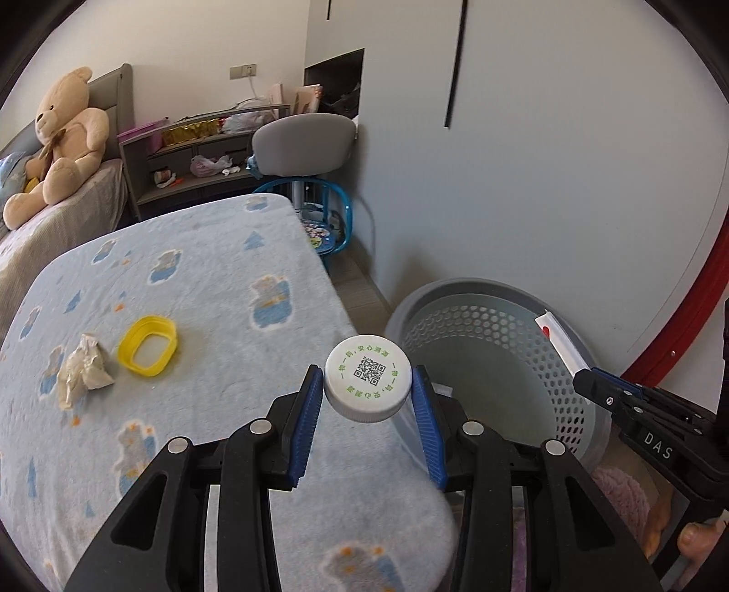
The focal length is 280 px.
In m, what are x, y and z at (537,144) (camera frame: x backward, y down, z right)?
(-0.313, -0.255, 0.263)

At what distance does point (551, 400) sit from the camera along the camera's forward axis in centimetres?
30.1

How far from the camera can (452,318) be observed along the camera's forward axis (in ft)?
1.145

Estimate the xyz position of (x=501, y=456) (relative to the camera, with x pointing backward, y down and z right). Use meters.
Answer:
(-0.062, 0.039, 0.036)

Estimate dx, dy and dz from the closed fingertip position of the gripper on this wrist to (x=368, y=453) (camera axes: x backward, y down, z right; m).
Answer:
(-0.064, 0.074, 0.002)

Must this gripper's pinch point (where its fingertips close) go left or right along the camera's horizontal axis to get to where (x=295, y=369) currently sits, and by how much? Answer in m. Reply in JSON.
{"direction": "left", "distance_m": 0.064}

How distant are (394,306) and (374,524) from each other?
796 mm

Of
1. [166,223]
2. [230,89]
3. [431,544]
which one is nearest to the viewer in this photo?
[431,544]

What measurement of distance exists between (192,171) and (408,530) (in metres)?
1.523

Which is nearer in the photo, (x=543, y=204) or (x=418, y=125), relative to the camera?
(x=543, y=204)

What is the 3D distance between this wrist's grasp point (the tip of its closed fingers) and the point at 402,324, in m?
0.128

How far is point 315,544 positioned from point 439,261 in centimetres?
61.1

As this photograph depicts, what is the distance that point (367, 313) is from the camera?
37.66 inches

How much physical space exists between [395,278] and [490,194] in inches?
18.40

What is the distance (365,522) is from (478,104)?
61.0 cm

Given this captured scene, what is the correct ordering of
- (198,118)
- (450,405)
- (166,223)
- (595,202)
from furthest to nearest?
(198,118) → (166,223) → (595,202) → (450,405)

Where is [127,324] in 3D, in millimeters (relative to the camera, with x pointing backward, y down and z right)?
(-255, 17, -297)

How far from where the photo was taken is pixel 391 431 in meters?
0.209

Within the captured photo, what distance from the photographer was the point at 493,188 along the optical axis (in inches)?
16.92

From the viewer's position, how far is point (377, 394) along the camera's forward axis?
110 mm

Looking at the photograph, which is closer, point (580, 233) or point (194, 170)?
point (580, 233)

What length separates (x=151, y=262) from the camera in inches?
13.58

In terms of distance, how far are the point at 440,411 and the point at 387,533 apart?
137 millimetres

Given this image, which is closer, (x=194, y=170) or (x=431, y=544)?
(x=431, y=544)

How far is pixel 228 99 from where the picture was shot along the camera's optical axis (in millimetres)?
1203

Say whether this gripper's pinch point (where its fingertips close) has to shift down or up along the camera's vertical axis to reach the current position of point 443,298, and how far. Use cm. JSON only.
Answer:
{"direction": "up", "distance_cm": 4.9}

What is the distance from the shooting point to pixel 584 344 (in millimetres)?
264
